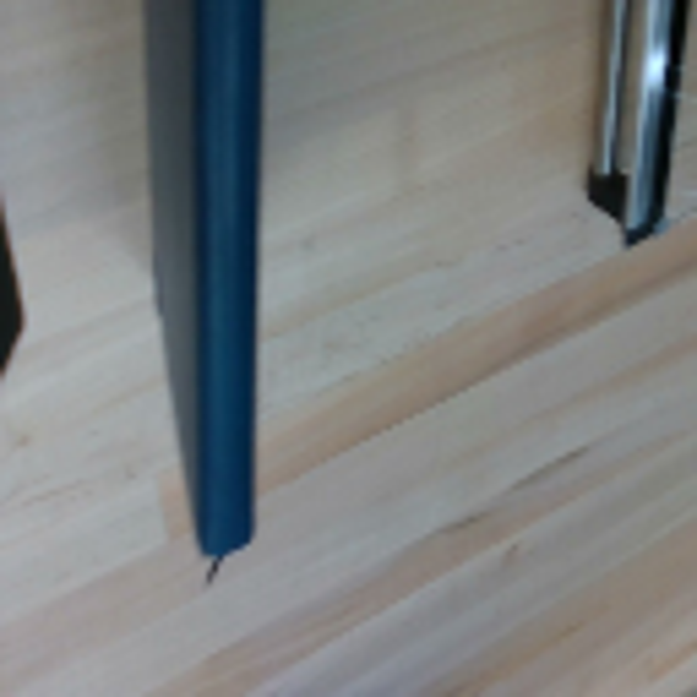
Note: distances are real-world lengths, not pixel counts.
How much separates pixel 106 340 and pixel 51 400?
0.034 m

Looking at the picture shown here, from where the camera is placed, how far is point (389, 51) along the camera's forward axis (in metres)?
0.337

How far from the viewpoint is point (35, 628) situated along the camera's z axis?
0.368 m

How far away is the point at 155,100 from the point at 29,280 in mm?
98

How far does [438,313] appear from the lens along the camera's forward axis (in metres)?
0.401

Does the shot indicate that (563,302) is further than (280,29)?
Yes

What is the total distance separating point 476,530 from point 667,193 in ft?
0.679

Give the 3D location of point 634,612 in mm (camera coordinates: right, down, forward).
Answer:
(245, 172, 585)

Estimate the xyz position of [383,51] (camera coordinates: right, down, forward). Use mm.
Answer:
(17, -110, 336)

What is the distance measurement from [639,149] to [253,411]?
0.878 feet

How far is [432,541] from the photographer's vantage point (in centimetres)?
46.3

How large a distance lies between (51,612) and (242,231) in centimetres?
26.3

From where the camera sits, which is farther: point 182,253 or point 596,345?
point 596,345

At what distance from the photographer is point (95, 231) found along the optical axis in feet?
1.024

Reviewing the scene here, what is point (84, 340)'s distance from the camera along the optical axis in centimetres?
32.7

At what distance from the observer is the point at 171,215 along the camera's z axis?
23.2 cm

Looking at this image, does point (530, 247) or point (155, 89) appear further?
point (530, 247)

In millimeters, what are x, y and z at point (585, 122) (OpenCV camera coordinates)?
(138, -98, 396)

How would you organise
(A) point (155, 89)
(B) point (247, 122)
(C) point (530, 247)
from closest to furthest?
(B) point (247, 122) < (A) point (155, 89) < (C) point (530, 247)

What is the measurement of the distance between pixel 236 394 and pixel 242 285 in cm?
2.5

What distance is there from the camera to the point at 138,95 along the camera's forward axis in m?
0.300

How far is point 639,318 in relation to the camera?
1.531 ft

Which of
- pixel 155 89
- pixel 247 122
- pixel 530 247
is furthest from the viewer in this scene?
pixel 530 247
